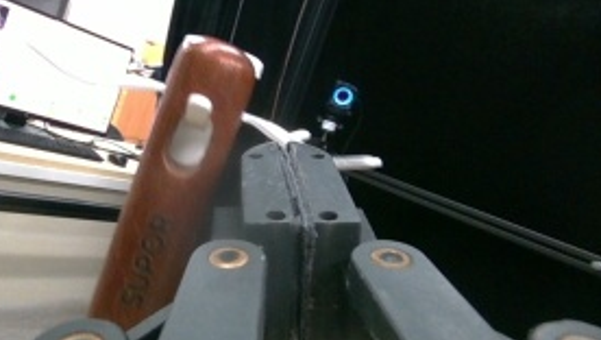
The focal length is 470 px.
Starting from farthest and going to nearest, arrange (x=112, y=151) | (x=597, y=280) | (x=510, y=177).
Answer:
(x=112, y=151) → (x=510, y=177) → (x=597, y=280)

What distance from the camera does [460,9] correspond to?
1219mm

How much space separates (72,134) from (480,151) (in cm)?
140.8

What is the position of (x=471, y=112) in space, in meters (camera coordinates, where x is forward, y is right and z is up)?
(1.192, 0.405, 0.140)

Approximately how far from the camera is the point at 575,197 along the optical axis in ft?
3.466

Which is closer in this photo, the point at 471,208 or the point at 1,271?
the point at 471,208

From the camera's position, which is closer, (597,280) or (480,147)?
(597,280)

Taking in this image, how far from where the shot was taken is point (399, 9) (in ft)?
4.316

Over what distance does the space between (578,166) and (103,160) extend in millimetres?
1354

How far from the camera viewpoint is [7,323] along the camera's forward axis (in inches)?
62.46

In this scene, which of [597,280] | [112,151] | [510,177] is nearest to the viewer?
[597,280]

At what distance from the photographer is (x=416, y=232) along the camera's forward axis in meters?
1.251

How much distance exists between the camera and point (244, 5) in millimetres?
1343

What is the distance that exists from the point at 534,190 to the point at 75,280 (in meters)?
1.377

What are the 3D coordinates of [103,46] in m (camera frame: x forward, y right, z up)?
(1.584, -0.700, 0.438)

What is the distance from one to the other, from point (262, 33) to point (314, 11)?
6.80 inches

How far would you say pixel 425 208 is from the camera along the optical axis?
1.221 m

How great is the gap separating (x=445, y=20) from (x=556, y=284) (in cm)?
66.1

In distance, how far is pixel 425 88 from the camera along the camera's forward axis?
126.6 cm

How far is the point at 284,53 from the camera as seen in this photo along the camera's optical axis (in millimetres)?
1342

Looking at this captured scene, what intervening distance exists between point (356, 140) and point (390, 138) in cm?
10.9

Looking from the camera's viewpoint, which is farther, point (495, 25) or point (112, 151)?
point (112, 151)

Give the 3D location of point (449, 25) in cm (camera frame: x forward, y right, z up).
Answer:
(123.2, 37.1, 36.6)
